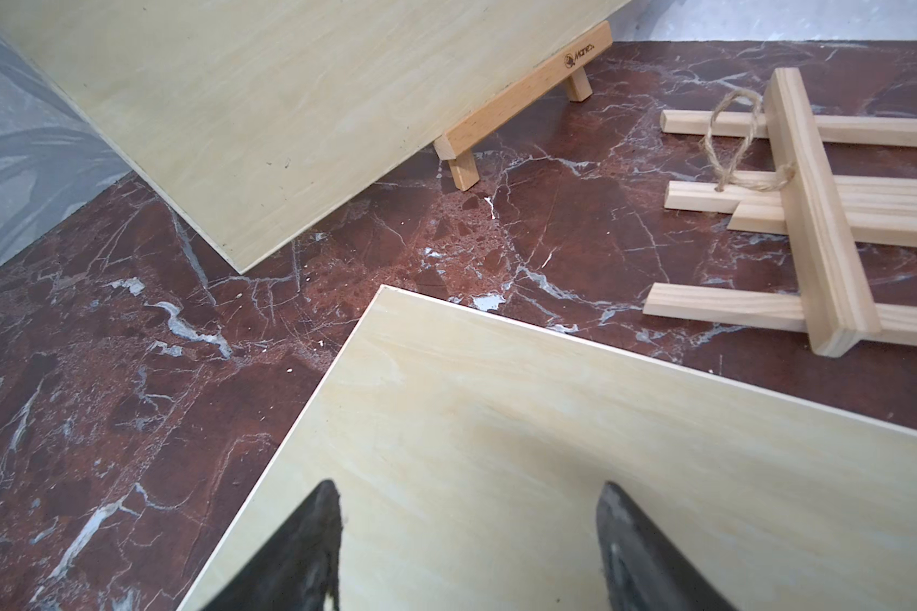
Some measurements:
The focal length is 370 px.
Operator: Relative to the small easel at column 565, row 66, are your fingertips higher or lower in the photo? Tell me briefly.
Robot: The fingertips are lower in the photo.
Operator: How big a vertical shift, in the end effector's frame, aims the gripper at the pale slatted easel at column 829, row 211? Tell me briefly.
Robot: You need 1.4 inches up.
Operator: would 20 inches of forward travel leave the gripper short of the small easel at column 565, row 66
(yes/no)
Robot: no
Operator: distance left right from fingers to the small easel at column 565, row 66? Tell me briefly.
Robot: Approximately 3.3 inches to the right.
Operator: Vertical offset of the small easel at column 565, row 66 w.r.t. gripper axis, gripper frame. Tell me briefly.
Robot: The small easel at column 565, row 66 is 4.2 inches up.
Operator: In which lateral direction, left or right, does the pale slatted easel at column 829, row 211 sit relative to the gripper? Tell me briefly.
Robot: The answer is right.
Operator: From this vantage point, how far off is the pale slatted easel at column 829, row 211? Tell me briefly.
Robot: 7.6 inches.
